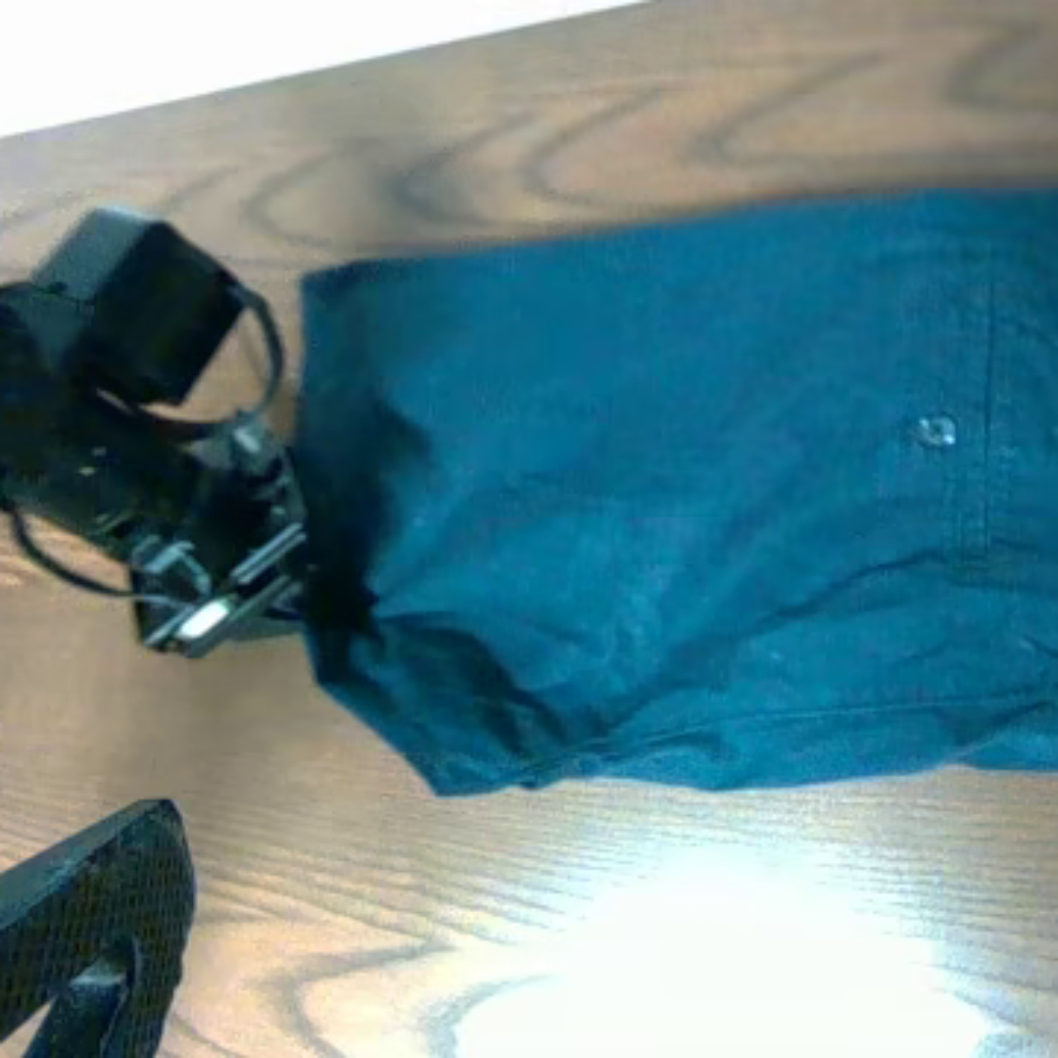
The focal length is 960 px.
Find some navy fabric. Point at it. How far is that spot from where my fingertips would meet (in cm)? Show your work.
Where the fingertips would meet: at (650, 874), depth ~ 9.5 cm
Navy fabric: at (783, 474), depth ~ 44.8 cm
Ahead = object depth - fingertip depth = 44.8 - 9.5 = 35.3 cm
Right of the fingertips ~ 6.2 cm
Down from the fingertips ~ -5.8 cm
Total distance = sqrt(ahead**2 + right**2 + down**2) = sqrt(35.3**2 + 6.2**2 + (-5.8)**2) = 36.3 cm
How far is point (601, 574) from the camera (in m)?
0.47
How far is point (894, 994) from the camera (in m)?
0.41
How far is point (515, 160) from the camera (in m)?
0.56
